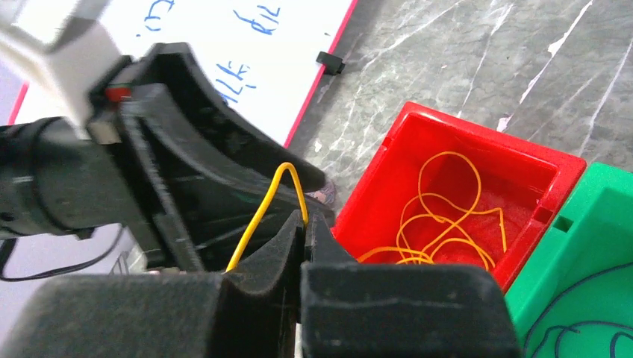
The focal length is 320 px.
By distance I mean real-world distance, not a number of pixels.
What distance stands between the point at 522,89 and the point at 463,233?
131 millimetres

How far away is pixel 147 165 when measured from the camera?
127 mm

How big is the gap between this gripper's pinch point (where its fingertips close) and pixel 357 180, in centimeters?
20.8

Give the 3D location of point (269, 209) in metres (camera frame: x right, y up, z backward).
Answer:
(-0.028, -0.017, -0.171)

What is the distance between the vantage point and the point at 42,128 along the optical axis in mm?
148

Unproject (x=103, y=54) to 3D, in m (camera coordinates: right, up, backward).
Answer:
(-0.093, 0.052, -0.136)

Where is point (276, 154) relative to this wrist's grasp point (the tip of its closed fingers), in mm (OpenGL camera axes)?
(-23, 33, -52)

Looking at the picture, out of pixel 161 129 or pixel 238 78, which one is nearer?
pixel 161 129

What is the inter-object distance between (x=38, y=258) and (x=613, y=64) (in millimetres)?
865

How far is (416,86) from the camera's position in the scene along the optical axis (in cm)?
33.8

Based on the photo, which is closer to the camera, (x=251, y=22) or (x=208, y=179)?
(x=208, y=179)

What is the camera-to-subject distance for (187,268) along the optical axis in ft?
0.54

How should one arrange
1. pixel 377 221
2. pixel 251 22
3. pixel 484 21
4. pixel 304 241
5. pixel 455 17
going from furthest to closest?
pixel 251 22, pixel 455 17, pixel 484 21, pixel 377 221, pixel 304 241

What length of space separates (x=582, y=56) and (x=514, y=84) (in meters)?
0.05

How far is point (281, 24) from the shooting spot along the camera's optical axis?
0.38 metres

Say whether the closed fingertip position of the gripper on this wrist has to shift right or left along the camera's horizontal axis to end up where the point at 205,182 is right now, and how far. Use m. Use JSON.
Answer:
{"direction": "left", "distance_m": 0.049}

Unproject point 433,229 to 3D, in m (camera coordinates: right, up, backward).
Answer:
(0.095, -0.044, -0.278)

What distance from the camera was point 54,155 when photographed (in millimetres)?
140

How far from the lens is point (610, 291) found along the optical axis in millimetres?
197

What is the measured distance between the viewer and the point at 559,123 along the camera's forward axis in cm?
24.4

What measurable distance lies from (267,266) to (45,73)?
4.07 inches

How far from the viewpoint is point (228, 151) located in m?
0.20

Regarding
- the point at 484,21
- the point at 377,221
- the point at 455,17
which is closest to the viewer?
the point at 377,221

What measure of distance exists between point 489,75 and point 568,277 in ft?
0.58

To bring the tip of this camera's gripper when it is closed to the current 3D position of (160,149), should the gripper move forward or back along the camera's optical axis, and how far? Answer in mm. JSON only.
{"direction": "back", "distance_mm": 19}

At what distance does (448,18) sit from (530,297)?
11.37 inches

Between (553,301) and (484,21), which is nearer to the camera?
(553,301)
